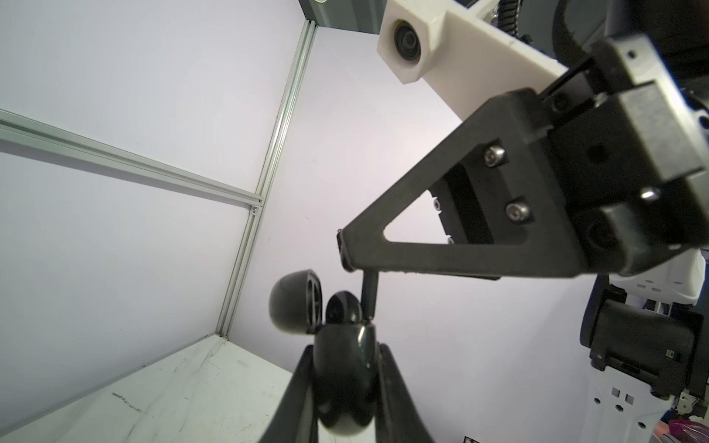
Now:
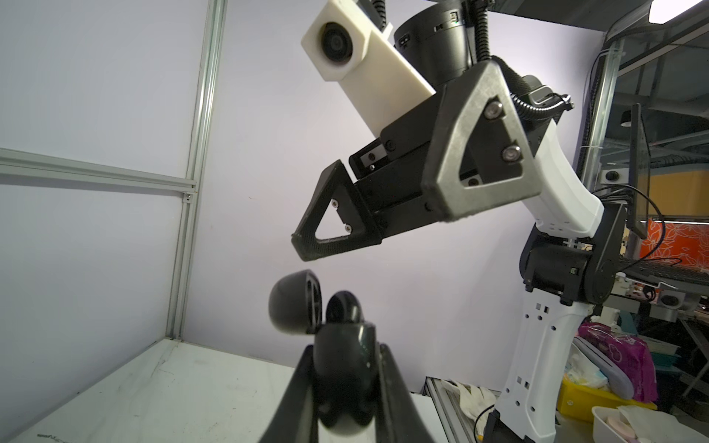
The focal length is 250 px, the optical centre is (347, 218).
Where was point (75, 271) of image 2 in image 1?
[163, 259]
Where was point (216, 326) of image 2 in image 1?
[259, 333]
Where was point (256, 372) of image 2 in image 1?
hidden
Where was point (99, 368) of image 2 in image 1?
[162, 348]
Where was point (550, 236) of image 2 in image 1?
[627, 293]
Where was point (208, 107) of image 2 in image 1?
[283, 135]
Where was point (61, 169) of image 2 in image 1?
[172, 176]
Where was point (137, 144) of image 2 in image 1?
[225, 162]
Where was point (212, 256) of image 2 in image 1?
[265, 265]
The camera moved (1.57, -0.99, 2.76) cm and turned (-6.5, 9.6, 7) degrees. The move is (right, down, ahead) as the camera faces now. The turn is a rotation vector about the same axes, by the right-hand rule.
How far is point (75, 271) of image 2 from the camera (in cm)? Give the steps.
Same point in image 1: (163, 259)
Lens distortion: small
With the camera's turn undone = (163, 259) rotated by (6.5, -9.6, -7) degrees = (99, 262)
Shift in x = 99 - 75 = 24 px
Pixels from centre = 99 - 347 = -248 px
Depth = (focal length × move right - pixels from centre × move ahead) / shift = (250 × 1.57 - (-248) × 2.76) / 24 = (392.5 - (-684.48)) / 24 = 1076.98 / 24 = 44.9 cm
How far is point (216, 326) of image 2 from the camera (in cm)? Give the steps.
Same point in image 1: (259, 333)
Lens distortion: small, but non-square pixels can throw off triangulation
Depth by eye ≈ 71.7 cm
